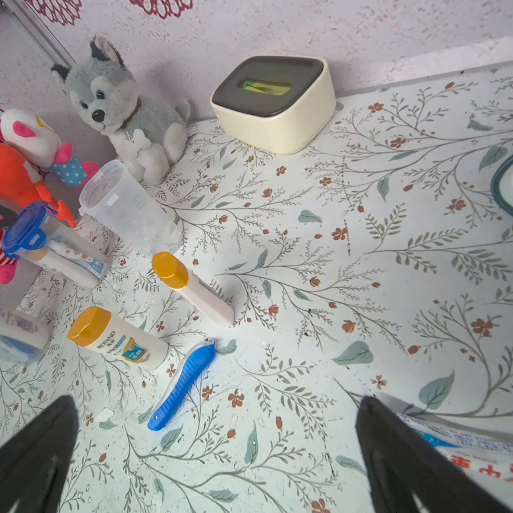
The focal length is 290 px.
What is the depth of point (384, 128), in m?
0.37
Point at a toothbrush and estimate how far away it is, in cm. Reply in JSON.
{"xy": [196, 360], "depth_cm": 32.1}
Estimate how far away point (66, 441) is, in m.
0.09
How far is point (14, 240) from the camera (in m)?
0.42
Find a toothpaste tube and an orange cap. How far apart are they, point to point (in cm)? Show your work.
Toothpaste tube: at (479, 453), depth: about 18.9 cm
Orange cap: at (174, 273), depth: about 25.7 cm
Difference across the image: about 23.7 cm
Depth difference = 25.7 - 18.9 = 6.8 cm
Total distance = sqrt(difference across the image^2 + depth difference^2) = sqrt(23.7^2 + 6.8^2) = 24.7 cm
